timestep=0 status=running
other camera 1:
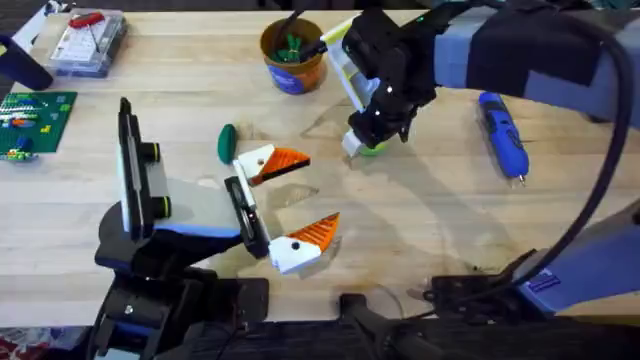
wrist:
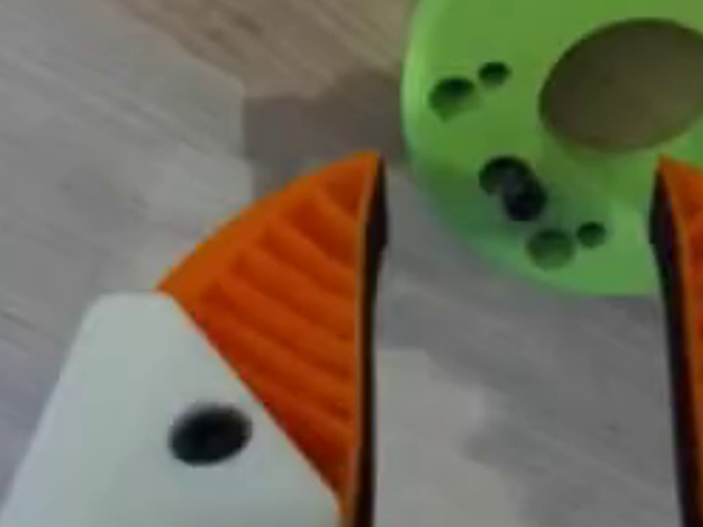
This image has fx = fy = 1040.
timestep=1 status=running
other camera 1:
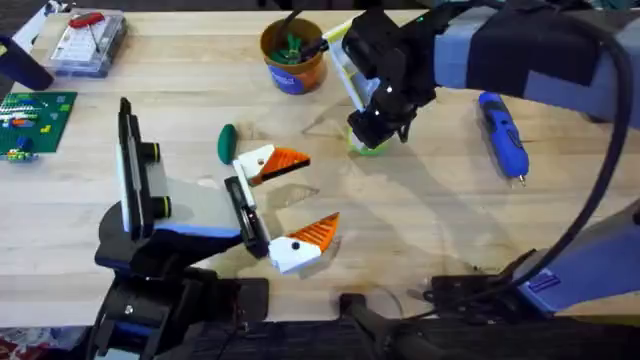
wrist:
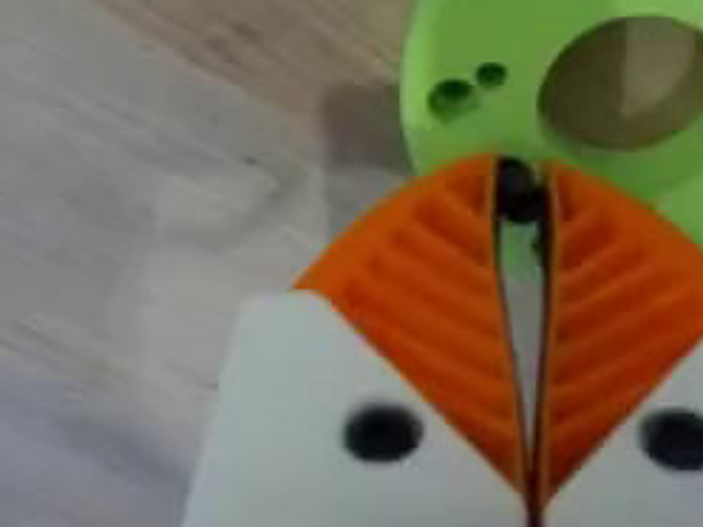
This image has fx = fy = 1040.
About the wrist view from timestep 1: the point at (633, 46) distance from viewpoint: 200 mm
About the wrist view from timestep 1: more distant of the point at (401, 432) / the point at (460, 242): The point at (460, 242)
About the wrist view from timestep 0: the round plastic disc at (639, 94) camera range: 205 mm
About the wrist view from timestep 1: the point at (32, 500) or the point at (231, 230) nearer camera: The point at (231, 230)
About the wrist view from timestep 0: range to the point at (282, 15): 206 mm
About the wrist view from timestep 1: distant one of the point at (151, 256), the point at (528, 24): The point at (151, 256)
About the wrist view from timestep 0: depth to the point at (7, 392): 269 mm
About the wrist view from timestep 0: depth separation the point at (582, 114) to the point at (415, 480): 65 mm
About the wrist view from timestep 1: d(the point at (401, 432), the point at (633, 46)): 99 mm
